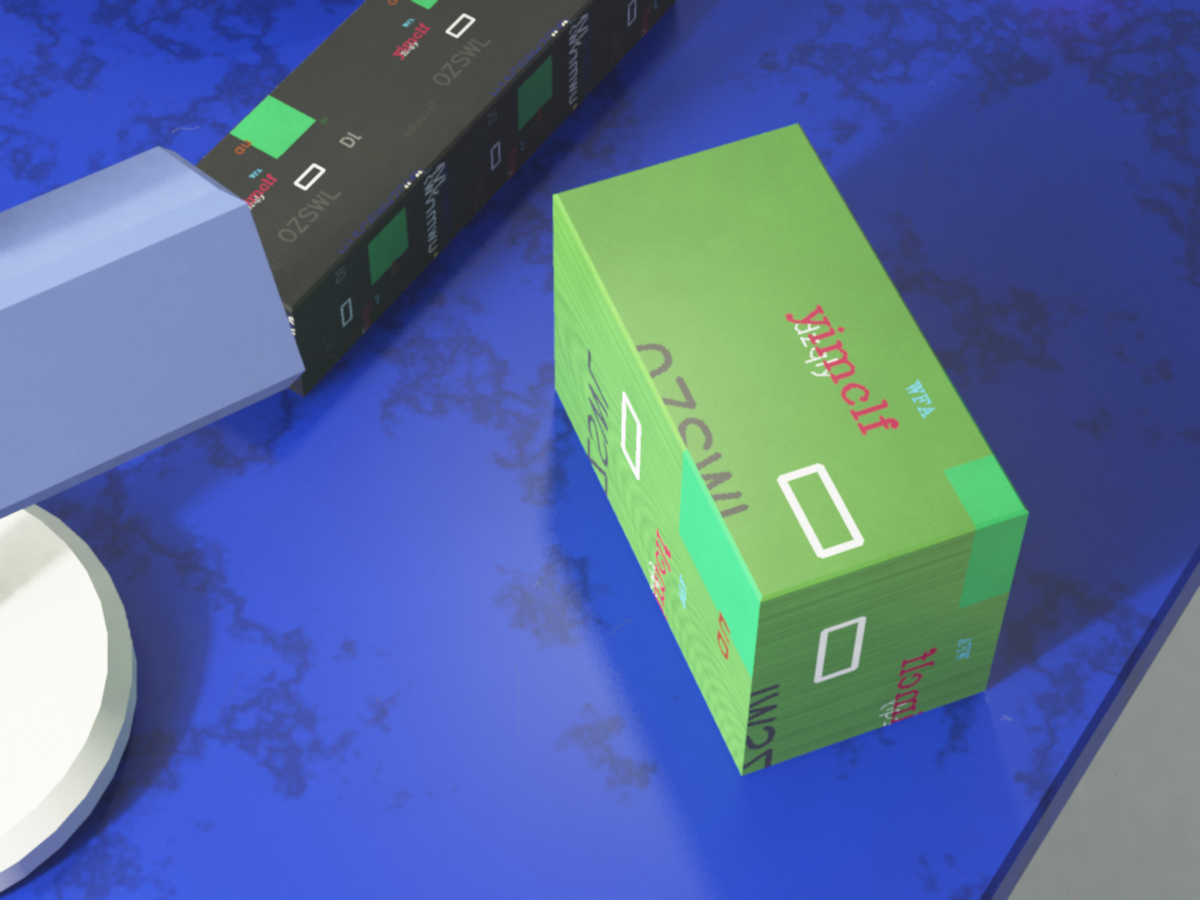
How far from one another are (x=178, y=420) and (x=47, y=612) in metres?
0.341

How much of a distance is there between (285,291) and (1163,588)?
227 mm

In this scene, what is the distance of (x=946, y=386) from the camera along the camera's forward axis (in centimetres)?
59.0

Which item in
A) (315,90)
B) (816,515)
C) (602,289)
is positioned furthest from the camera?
(315,90)

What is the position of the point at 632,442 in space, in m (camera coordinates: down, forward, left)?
(-0.002, 0.622, -0.008)

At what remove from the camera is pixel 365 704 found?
63.0 cm

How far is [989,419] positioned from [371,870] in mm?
198

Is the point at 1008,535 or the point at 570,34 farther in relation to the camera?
the point at 570,34

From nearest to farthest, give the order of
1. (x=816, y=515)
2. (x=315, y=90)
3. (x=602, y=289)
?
1. (x=816, y=515)
2. (x=602, y=289)
3. (x=315, y=90)

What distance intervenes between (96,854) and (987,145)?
311 millimetres

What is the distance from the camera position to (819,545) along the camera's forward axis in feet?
1.853

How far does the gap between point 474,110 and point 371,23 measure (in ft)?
0.138

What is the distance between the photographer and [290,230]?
2.190 ft

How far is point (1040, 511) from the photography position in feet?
2.176

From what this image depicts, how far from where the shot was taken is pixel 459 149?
0.690 meters

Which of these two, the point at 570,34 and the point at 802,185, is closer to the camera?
the point at 802,185

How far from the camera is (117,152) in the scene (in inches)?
28.77

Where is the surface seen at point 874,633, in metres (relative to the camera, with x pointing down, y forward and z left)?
(0.040, 0.588, -0.061)

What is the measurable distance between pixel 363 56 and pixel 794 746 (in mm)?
220

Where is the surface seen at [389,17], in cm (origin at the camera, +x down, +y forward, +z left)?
(-11.5, 71.1, 5.6)

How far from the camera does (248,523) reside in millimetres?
660

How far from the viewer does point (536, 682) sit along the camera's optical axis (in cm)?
63.4
